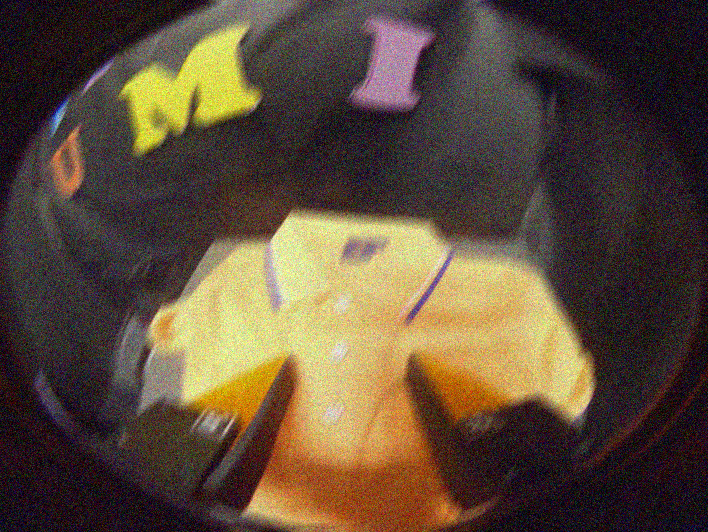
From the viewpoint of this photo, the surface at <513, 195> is 19 in away.
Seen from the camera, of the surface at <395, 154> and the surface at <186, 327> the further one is the surface at <395, 154>.
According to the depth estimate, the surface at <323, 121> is 16 in from the camera.
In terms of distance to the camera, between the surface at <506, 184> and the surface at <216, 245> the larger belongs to the surface at <506, 184>.
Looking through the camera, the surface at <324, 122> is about 16 in away.
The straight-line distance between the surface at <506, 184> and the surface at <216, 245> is 24 in.
